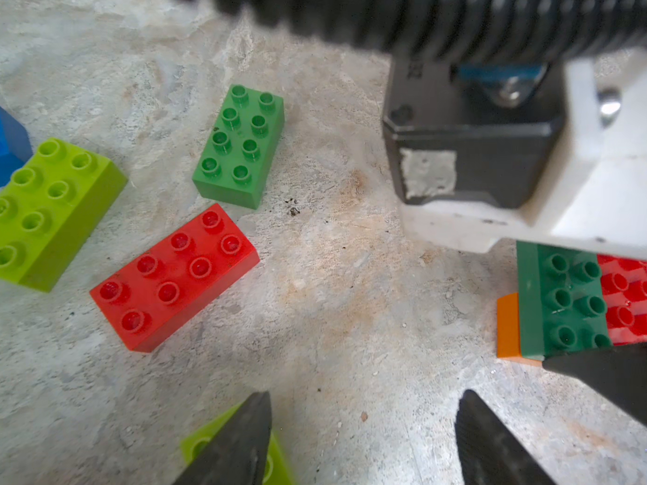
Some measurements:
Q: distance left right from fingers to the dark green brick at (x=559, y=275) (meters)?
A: 0.091 m to the right
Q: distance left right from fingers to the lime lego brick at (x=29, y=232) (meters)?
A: 0.142 m to the left
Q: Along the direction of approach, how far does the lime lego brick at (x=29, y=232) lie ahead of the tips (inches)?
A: around 2.2 in
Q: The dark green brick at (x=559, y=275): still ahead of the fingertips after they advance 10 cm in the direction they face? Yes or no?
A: no
